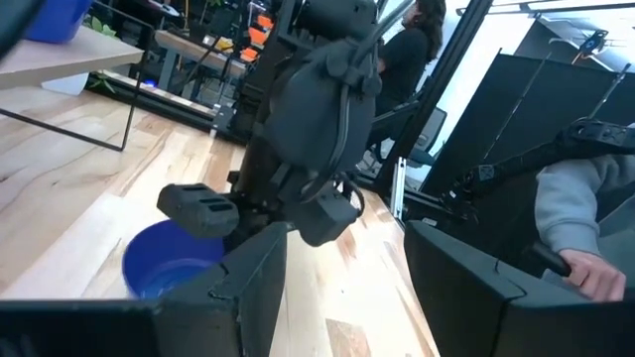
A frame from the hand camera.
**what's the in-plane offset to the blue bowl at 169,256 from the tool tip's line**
left by 14.6 cm and down by 10.6 cm

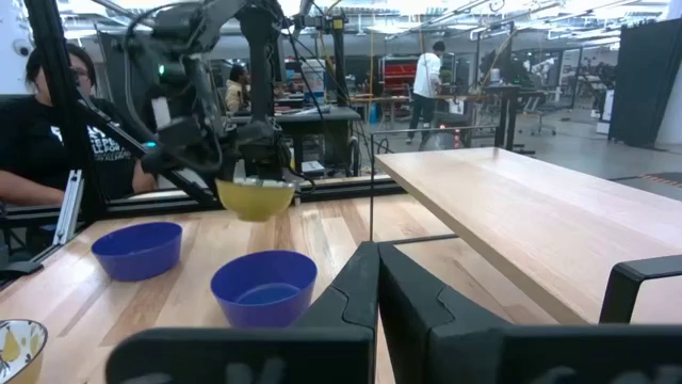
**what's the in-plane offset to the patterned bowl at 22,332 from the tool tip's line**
left by 29.5 cm and down by 16.7 cm

